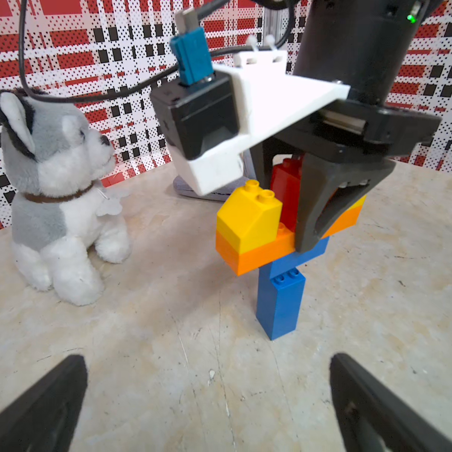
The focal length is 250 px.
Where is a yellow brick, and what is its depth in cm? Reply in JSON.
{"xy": [247, 217], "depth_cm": 16.5}
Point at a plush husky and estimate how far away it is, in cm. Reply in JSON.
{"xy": [59, 157], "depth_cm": 26.7}
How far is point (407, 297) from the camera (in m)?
0.303
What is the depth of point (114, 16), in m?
0.503
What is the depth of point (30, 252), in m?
0.323
